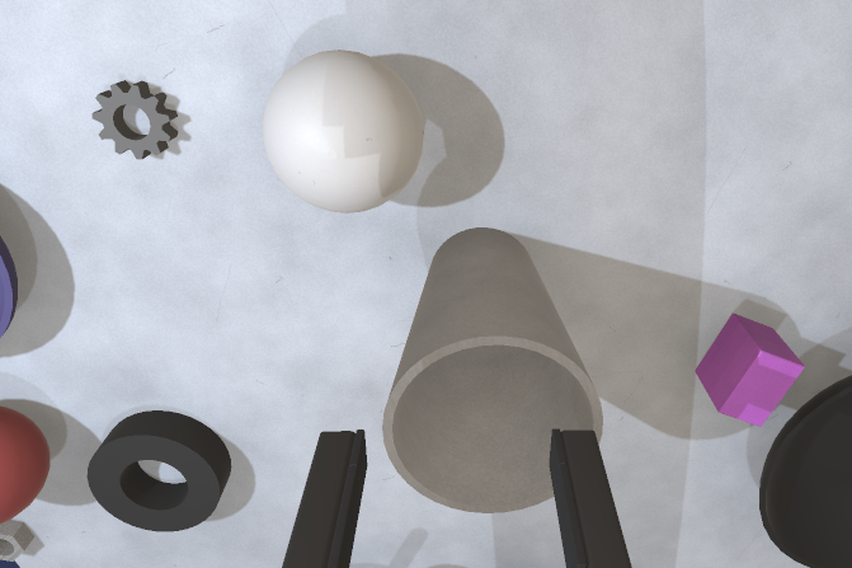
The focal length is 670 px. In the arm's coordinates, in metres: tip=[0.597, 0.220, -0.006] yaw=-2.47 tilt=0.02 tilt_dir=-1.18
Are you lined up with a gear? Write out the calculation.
Gear: at (119, 127)
Going straight down, the gripper lands at: (458, 341)
Offset right in the picture ≈ -0.131 m
Offset up in the picture ≈ 0.038 m
Picture right, in the arm's axes = (cos(yaw), sin(yaw)) = (cos(-2.47), sin(-2.47)) = (-0.783, -0.622)
Picture up, in the arm's axes = (-sin(yaw), cos(yaw)) = (0.622, -0.783)
Move = offset right · picture right + offset up · picture up = -0.131 · (-0.783, -0.622) + 0.038 · (0.622, -0.783) = (0.126, 0.052) m
Goal = tip + move = (0.597, 0.220) + (0.126, 0.052) = (0.723, 0.272) m
Distance to move = √(0.126² + 0.052²) = 0.136 m
Lined up (within 0.02 m)? 0.136 ≥ 0.02, so no
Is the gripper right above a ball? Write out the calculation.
Ball: at (343, 131)
Going straight down, the gripper lands at: (458, 341)
Offset right in the picture ≈ -0.037 m
Offset up in the picture ≈ 0.050 m
Picture right, in the arm's axes = (cos(yaw), sin(yaw)) = (cos(-2.47), sin(-2.47)) = (-0.783, -0.622)
Picture up, in the arm's axes = (-sin(yaw), cos(yaw)) = (0.622, -0.783)
Move = offset right · picture right + offset up · picture up = -0.037 · (-0.783, -0.622) + 0.050 · (0.622, -0.783) = (0.060, -0.016) m
Goal = tip + move = (0.597, 0.220) + (0.060, -0.016) = (0.657, 0.204) m
Distance to move = √(0.060² + (-0.016)²) = 0.062 m
Lined up (within 0.02 m)? 0.062 ≥ 0.02, so no
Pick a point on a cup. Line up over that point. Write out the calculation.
Cup: at (485, 394)
Going straight down, the gripper lands at: (458, 341)
Offset right in the picture ≈ 0.012 m
Offset up in the picture ≈ -0.053 m
Picture right, in the arm's axes = (cos(yaw), sin(yaw)) = (cos(-2.47), sin(-2.47)) = (-0.783, -0.622)
Picture up, in the arm's axes = (-sin(yaw), cos(yaw)) = (0.622, -0.783)
Move = offset right · picture right + offset up · picture up = 0.012 · (-0.783, -0.622) + (-0.053) · (0.622, -0.783) = (-0.042, 0.034) m
Goal = tip + move = (0.597, 0.220) + (-0.042, 0.034) = (0.555, 0.254) m
Distance to move = √((-0.042)² + 0.034²) = 0.054 m
Lined up before the move (within 0.02 m)? 0.054 ≥ 0.02, so no
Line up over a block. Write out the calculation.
Block: at (748, 370)
Going straight down, the gripper lands at: (458, 341)
Offset right in the picture ≈ 0.126 m
Offset up in the picture ≈ -0.055 m
Picture right, in the arm's axes = (cos(yaw), sin(yaw)) = (cos(-2.47), sin(-2.47)) = (-0.783, -0.622)
Picture up, in the arm's axes = (-sin(yaw), cos(yaw)) = (0.622, -0.783)
Move = offset right · picture right + offset up · picture up = 0.126 · (-0.783, -0.622) + (-0.055) · (0.622, -0.783) = (-0.133, -0.035) m
Goal = tip + move = (0.597, 0.220) + (-0.133, -0.035) = (0.464, 0.185) m
Distance to move = √((-0.133)² + (-0.035)²) = 0.138 m
Lined up before the move (within 0.02 m)? 0.138 ≥ 0.02, so no
